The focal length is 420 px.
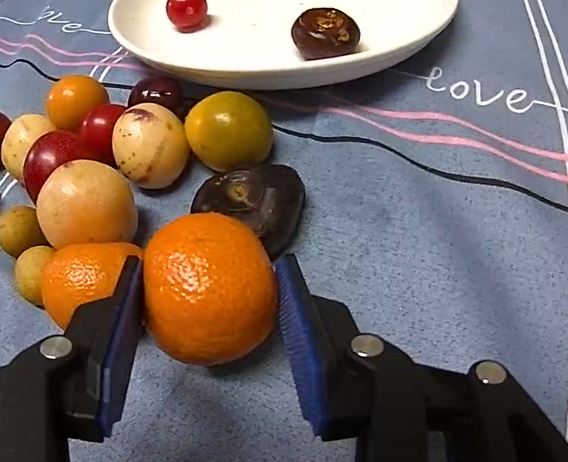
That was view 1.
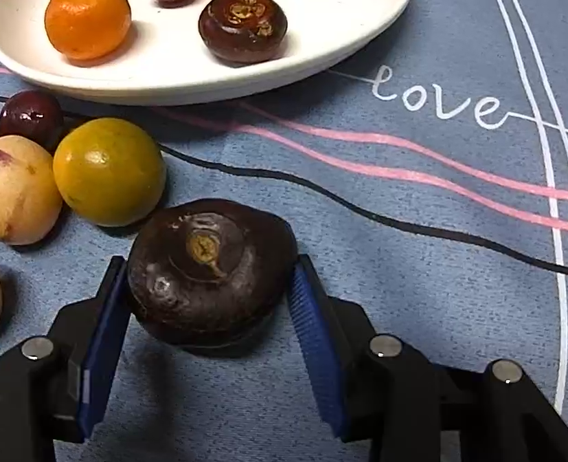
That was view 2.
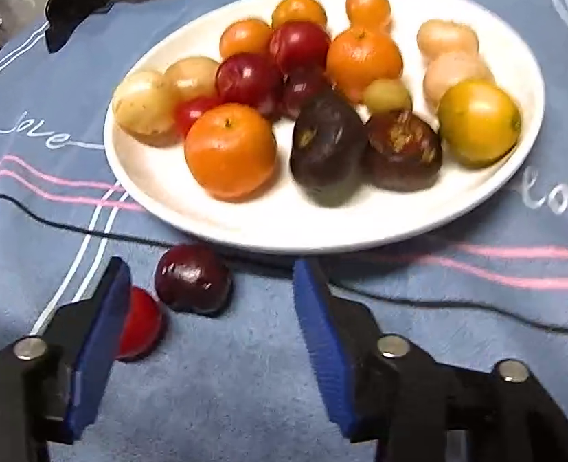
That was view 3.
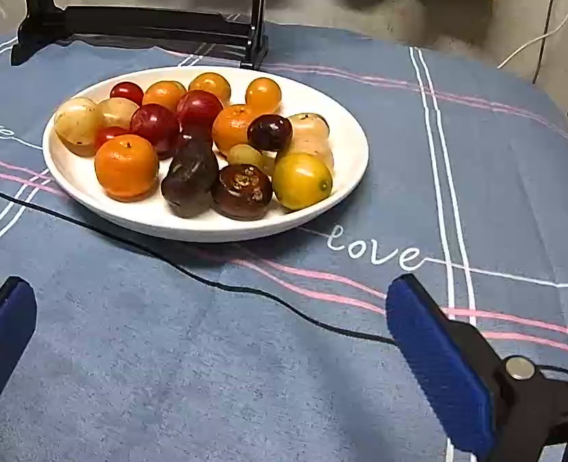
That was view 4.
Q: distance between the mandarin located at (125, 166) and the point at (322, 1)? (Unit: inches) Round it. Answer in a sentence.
The direct distance between the mandarin located at (125, 166) and the point at (322, 1) works out to 39 inches.
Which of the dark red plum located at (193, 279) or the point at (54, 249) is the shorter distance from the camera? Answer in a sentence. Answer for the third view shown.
In the comparison between the dark red plum located at (193, 279) and the point at (54, 249), the closer to the camera is the dark red plum located at (193, 279).
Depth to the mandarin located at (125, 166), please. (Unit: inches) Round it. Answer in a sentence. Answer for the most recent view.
The photo places the mandarin located at (125, 166) at a depth of 10 inches.
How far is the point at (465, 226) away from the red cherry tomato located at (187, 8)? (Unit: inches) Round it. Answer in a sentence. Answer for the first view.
From the point at (465, 226) to the red cherry tomato located at (187, 8) it is 9 inches.
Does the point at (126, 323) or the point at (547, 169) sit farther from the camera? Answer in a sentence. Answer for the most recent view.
Looking at the point at (126, 323) and the point at (547, 169), the one further back is the point at (547, 169).
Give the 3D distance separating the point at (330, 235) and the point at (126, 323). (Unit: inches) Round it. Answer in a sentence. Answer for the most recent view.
Measured point to point, the point at (330, 235) and the point at (126, 323) are 6 inches apart.
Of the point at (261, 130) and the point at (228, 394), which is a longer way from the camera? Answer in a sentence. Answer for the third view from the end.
When the point at (261, 130) and the point at (228, 394) are compared by camera distance, the farther is the point at (261, 130).
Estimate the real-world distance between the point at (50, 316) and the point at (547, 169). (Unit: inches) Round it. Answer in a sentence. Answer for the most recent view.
From the point at (50, 316) to the point at (547, 169) it is 18 inches.
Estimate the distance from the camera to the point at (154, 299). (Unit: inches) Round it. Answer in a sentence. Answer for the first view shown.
From where the picture was taken, the point at (154, 299) is about 4 inches away.
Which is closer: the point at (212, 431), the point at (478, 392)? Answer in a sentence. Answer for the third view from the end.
Comparing the point at (212, 431) with the point at (478, 392), the nearer to the camera is the point at (478, 392).
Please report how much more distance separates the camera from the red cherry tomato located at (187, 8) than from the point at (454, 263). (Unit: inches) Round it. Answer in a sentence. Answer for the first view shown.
The distance from the camera to the red cherry tomato located at (187, 8) exceeds that to the point at (454, 263) by 4 inches.
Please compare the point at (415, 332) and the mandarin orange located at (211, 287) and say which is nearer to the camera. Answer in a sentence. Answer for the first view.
Comparing the point at (415, 332) with the mandarin orange located at (211, 287), the nearer to the camera is the mandarin orange located at (211, 287).
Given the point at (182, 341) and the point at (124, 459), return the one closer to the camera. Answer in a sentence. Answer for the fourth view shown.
Of the two, the point at (182, 341) and the point at (124, 459), the one nearest the camera is the point at (124, 459).
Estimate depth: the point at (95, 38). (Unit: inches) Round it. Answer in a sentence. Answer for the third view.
From where the picture was taken, the point at (95, 38) is about 15 inches away.
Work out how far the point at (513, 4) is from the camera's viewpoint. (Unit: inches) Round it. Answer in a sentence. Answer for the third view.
The point at (513, 4) sits 11 inches from the camera.
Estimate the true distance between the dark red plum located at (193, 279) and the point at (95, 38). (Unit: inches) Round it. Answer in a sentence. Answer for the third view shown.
Between the dark red plum located at (193, 279) and the point at (95, 38), the distance is 14 inches.
